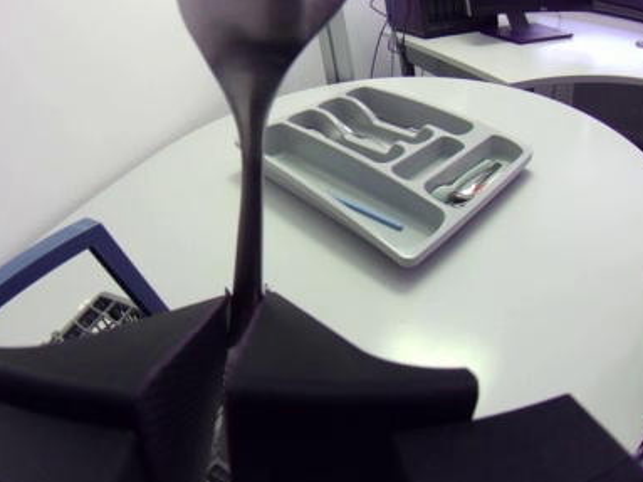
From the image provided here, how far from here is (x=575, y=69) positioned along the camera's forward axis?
2.609 feet

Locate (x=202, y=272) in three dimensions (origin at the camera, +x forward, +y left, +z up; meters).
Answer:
(0.433, 0.139, -0.039)

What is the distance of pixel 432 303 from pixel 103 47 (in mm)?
713

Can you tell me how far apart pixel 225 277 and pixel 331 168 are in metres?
0.224

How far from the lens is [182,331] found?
67 millimetres

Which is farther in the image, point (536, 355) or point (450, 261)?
point (450, 261)

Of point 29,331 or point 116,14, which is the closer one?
point 29,331

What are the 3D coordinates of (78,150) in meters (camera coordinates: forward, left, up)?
(0.598, 0.457, 0.166)

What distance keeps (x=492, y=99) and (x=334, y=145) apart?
40.4 centimetres

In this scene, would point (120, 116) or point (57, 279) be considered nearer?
point (57, 279)

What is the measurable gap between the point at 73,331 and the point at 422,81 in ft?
2.757

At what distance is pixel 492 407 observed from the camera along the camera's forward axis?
261 millimetres

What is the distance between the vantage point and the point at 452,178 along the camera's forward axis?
1.542ft

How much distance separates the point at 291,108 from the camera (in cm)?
80.0

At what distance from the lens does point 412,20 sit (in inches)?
44.50

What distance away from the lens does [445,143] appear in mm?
505

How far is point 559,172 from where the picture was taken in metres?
0.471

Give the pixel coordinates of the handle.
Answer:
(249, 165)
